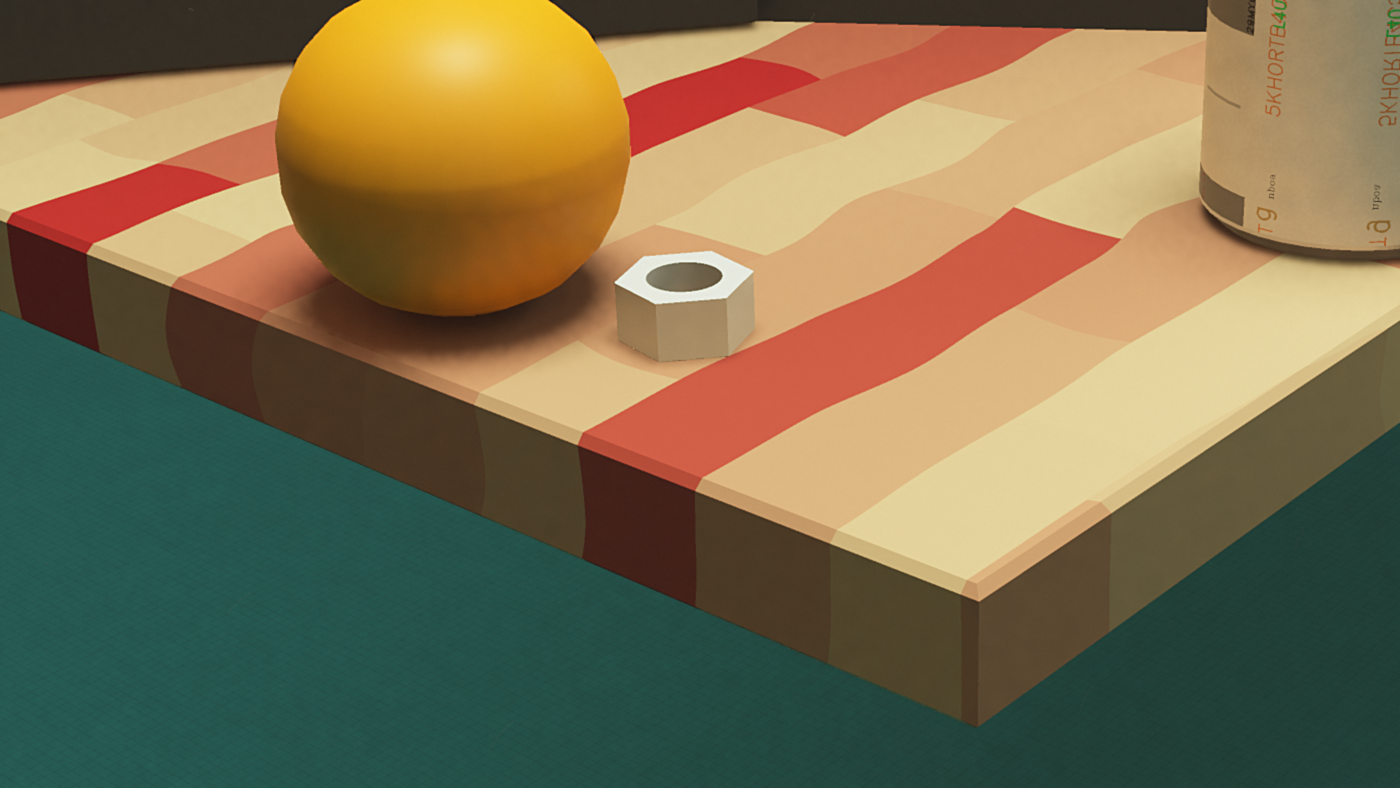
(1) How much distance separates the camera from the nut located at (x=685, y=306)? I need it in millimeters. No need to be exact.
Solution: 531
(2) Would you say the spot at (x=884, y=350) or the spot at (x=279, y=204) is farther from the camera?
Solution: spot at (x=279, y=204)
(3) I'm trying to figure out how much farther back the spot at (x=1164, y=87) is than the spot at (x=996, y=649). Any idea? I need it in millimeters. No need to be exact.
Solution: 223
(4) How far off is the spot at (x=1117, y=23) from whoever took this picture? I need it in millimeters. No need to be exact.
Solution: 724
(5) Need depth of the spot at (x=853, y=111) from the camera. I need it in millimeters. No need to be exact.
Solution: 672
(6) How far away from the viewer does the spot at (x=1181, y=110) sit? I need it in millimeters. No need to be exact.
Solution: 663
